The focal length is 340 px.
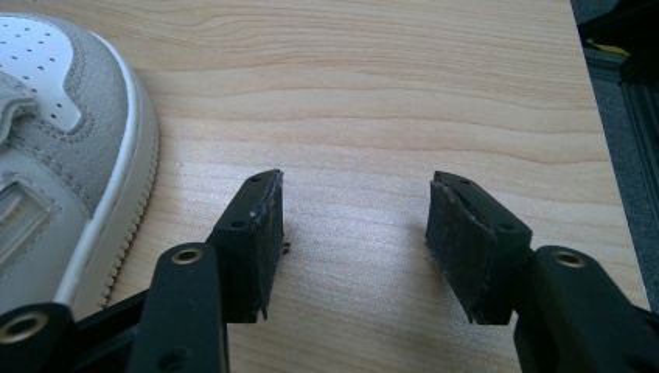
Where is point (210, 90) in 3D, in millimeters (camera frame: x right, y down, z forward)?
(-50, -40, 141)

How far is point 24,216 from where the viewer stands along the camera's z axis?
78 millimetres

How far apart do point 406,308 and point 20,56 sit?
132mm

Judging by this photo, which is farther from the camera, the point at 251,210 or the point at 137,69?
the point at 137,69

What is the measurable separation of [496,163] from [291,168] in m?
0.076

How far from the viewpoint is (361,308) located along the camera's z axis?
3.93 inches

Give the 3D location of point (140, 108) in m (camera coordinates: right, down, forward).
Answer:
(-0.064, -0.026, 0.113)

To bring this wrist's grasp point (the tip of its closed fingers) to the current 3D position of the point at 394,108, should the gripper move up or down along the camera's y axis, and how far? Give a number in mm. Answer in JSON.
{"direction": "up", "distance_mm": 38}

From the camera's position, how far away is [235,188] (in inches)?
4.70

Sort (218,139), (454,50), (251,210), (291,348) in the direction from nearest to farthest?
(251,210), (291,348), (218,139), (454,50)

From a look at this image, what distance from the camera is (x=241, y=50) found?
15.4 cm

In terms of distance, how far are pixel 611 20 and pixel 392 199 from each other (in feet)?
3.611

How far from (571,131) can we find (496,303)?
0.327ft

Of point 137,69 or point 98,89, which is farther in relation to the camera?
point 137,69

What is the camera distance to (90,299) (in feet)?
0.308

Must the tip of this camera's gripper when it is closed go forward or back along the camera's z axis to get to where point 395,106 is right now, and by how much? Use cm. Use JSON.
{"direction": "forward", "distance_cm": 2.6}

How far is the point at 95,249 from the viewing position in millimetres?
93

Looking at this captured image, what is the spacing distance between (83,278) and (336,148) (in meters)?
0.088

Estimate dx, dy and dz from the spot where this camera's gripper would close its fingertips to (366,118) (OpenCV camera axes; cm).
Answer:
(0.6, -3.3, 2.2)

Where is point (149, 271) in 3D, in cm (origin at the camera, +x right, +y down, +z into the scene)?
(-5.6, 2.6, 10.4)

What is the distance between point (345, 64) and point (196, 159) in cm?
7.6

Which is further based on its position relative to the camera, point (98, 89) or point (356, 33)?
point (356, 33)

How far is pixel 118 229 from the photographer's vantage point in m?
0.102

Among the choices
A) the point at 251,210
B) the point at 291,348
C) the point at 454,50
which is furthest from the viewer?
the point at 454,50

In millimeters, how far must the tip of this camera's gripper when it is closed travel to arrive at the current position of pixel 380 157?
24

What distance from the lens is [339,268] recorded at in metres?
0.106

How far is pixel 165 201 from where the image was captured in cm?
11.6
